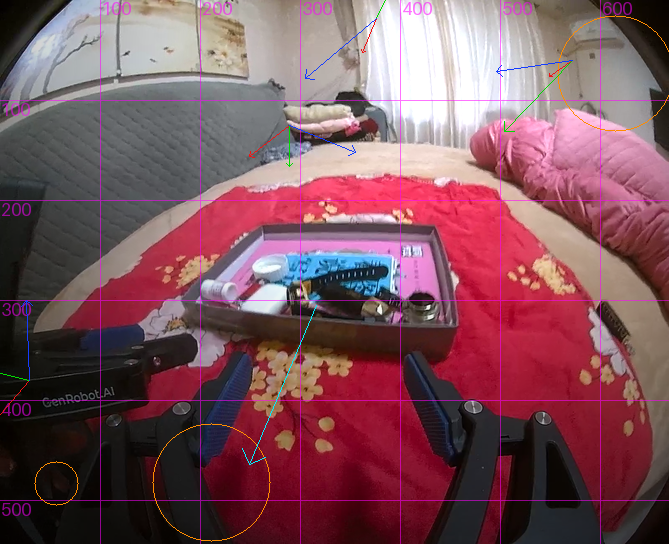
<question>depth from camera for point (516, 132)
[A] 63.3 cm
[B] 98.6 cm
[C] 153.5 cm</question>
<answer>A</answer>
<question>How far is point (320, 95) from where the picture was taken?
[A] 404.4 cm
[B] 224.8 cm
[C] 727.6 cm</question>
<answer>B</answer>
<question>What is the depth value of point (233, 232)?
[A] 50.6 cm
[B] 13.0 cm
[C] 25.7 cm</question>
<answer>A</answer>
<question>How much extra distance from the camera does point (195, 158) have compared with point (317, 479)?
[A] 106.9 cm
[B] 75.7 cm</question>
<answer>B</answer>
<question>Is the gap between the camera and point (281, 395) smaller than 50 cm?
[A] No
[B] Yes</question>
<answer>B</answer>
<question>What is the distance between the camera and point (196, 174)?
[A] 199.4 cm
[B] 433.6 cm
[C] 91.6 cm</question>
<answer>C</answer>
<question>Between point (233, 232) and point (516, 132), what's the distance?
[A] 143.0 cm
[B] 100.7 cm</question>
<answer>B</answer>
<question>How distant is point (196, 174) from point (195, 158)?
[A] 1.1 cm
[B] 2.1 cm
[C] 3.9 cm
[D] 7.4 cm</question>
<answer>D</answer>
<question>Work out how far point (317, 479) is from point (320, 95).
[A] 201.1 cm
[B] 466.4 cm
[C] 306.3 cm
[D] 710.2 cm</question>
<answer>C</answer>
